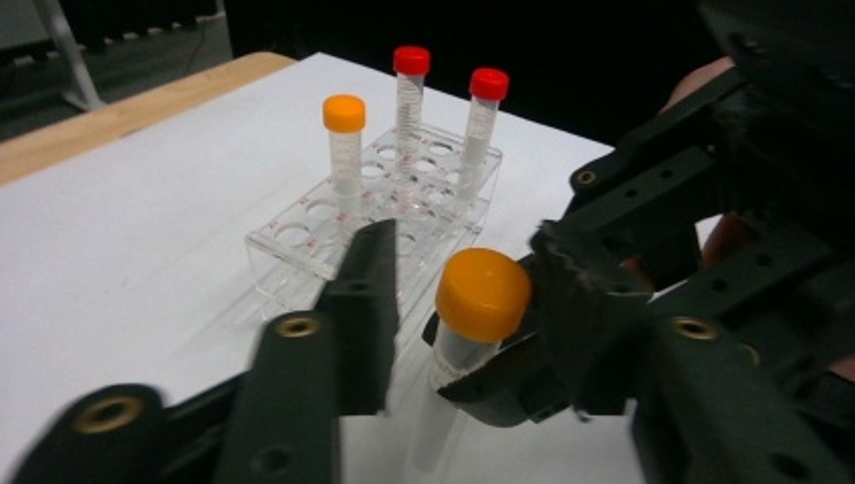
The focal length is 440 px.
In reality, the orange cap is 2 centimeters wide.
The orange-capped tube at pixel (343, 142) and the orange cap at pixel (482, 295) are 15 centimeters apart.
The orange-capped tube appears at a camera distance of 22 centimeters.
